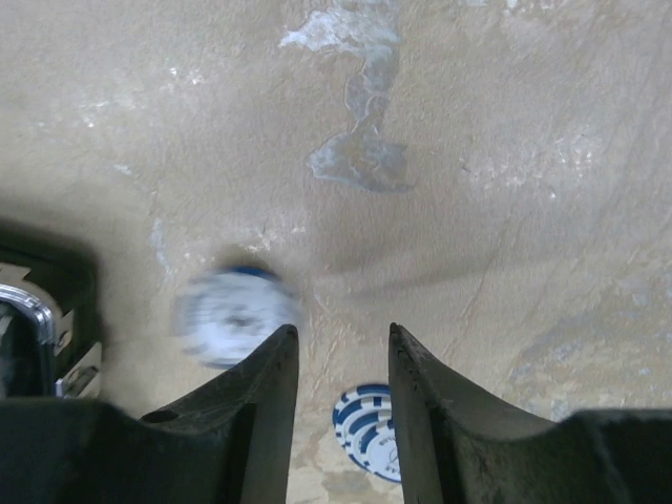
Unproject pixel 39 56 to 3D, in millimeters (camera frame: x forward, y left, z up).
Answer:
(141, 90, 60)

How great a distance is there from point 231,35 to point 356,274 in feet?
0.283

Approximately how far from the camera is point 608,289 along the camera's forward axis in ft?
0.512

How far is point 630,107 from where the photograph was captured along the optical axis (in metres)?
0.127

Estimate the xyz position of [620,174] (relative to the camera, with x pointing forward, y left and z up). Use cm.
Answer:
(13.6, -8.7, 2.4)

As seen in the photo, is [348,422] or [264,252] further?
[348,422]

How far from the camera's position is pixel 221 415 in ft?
0.239

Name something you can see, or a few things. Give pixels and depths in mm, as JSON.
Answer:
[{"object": "blue-and-white disc", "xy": [234, 315], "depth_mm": 176}, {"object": "striped chip", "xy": [371, 420], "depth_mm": 190}]

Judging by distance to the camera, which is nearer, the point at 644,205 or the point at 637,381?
the point at 644,205

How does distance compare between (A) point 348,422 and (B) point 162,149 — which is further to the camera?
(A) point 348,422

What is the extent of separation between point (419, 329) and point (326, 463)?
94mm

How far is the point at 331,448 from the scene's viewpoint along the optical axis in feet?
0.702

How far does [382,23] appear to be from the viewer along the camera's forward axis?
125 mm

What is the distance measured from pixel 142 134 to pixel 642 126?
0.153 meters

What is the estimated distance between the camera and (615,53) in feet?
0.396

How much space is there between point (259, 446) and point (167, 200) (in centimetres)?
10.6

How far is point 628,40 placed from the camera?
0.389 ft

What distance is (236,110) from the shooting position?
14.2 centimetres
